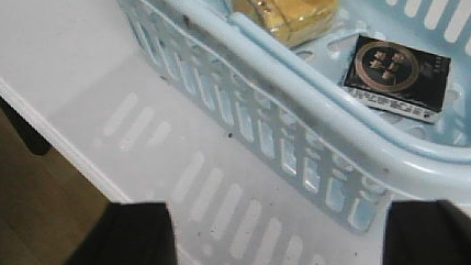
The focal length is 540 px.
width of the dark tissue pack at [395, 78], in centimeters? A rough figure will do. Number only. 7
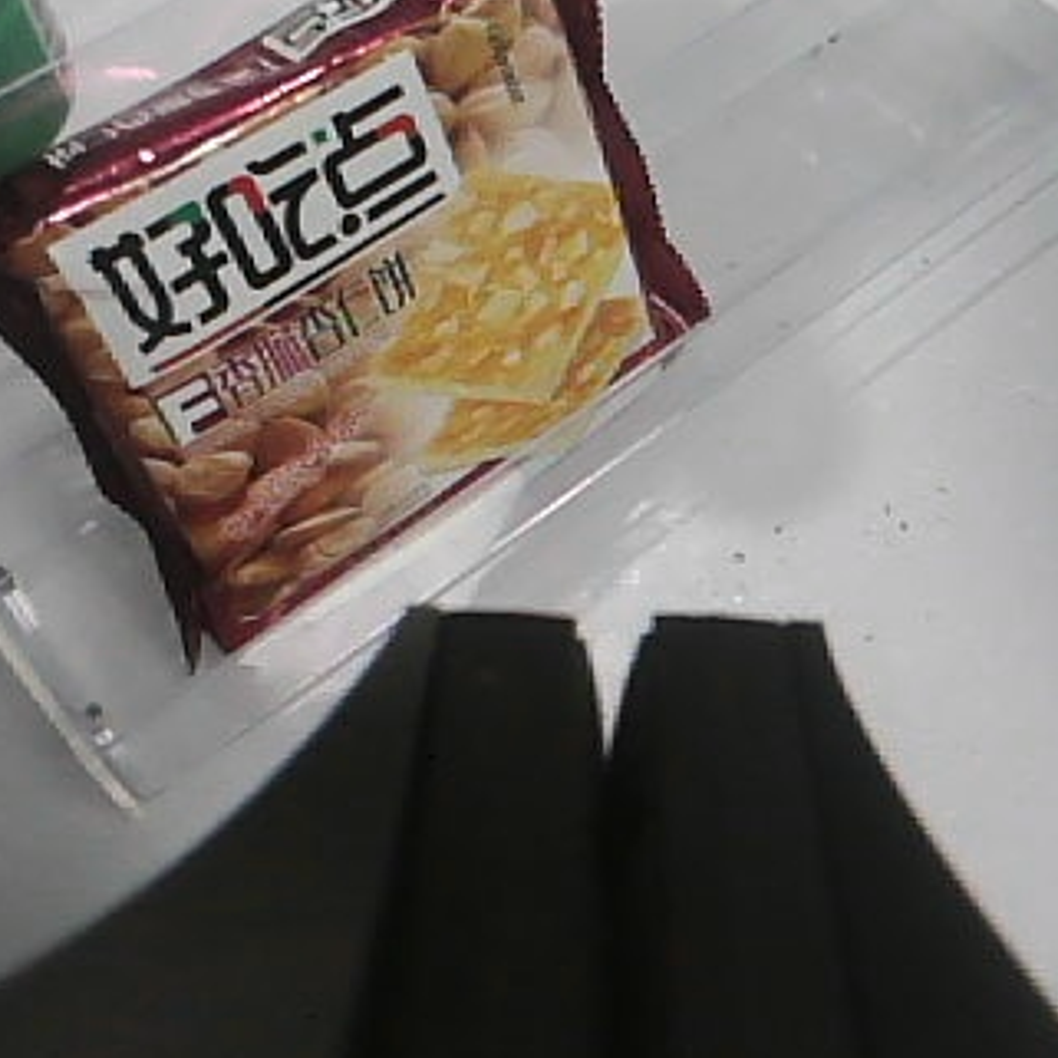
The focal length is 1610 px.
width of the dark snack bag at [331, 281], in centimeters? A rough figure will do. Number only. 13
